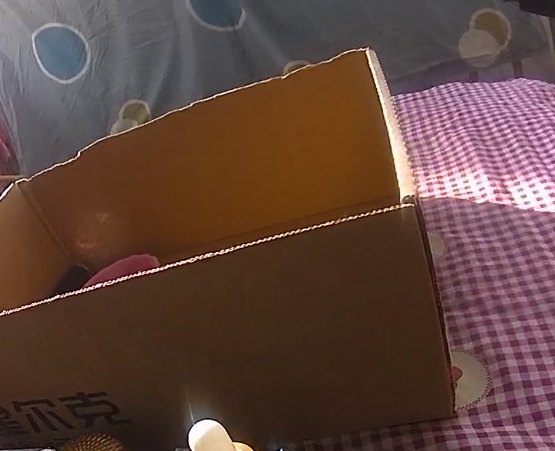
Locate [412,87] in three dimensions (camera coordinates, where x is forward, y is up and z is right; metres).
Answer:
(1.495, 0.404, 0.383)

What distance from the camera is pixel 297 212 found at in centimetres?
39.3

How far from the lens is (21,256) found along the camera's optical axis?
1.262 ft

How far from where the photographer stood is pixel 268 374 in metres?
0.205

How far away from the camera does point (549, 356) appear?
0.220m

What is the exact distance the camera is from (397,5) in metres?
1.380

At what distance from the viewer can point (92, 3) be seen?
147.7 centimetres

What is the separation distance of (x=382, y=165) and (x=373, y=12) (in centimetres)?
118.8

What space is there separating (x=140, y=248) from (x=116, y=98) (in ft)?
4.380

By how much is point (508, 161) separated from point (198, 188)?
0.226 metres

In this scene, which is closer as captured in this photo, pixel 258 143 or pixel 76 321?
pixel 76 321

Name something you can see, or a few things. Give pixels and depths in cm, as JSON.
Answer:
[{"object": "open cardboard box", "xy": [241, 330], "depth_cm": 19.3}, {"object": "gold woven disc", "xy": [95, 450], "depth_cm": 20.7}]

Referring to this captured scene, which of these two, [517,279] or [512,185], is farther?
[512,185]

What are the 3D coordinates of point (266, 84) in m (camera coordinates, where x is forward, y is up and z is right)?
(0.350, 0.093, -0.006)

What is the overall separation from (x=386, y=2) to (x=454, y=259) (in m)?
1.266

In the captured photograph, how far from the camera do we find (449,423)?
0.209 metres

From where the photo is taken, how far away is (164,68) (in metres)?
1.563

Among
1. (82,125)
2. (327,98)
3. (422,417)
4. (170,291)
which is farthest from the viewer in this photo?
(82,125)
